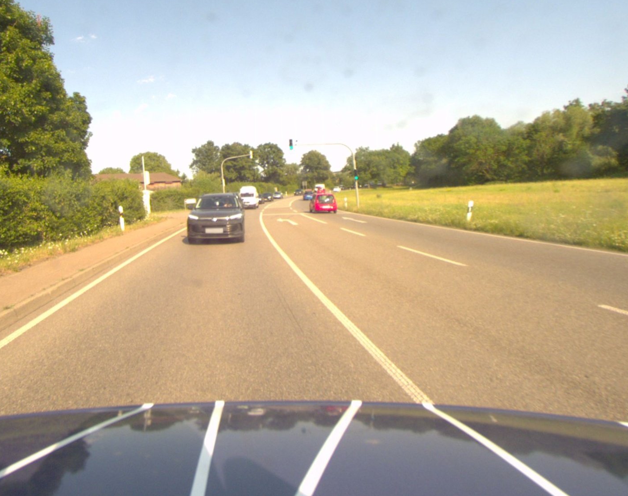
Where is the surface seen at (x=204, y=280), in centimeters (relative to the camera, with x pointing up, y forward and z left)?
(-64, 784, 222)

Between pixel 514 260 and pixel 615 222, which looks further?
pixel 615 222

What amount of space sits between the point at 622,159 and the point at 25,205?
8209 centimetres

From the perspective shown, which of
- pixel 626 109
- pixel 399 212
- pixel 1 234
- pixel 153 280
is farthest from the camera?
pixel 626 109

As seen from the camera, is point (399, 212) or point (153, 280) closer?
point (153, 280)

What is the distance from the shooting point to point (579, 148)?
7233 centimetres

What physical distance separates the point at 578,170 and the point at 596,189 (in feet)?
169

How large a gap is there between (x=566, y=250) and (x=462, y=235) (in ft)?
12.6

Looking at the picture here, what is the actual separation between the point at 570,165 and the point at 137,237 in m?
77.1

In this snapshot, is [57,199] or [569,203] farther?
[569,203]

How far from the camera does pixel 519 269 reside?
9.16 m

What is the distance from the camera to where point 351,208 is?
33.9 metres

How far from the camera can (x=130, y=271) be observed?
857cm

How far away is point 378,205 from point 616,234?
20.4 metres

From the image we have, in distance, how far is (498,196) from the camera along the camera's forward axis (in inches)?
1150

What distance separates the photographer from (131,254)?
10506 mm

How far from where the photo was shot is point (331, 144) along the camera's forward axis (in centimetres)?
3333

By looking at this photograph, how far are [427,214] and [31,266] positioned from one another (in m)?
16.8

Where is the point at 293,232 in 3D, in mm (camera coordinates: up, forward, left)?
(673, 17152, 1055)

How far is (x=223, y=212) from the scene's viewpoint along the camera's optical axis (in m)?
13.3

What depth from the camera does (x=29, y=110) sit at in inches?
479

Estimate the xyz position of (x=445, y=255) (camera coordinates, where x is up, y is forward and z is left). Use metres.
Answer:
(-0.10, 11.20, -3.05)

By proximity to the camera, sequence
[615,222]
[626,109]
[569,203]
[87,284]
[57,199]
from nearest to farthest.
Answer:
[87,284] → [57,199] → [615,222] → [569,203] → [626,109]
